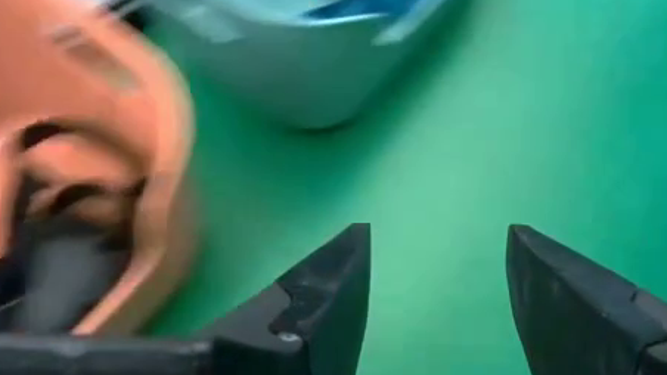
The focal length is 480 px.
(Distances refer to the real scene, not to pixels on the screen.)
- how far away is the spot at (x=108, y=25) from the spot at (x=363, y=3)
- Approx. 0.195 m.
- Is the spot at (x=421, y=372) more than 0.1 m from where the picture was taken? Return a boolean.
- True
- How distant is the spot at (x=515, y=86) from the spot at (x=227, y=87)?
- Approx. 0.202 m.
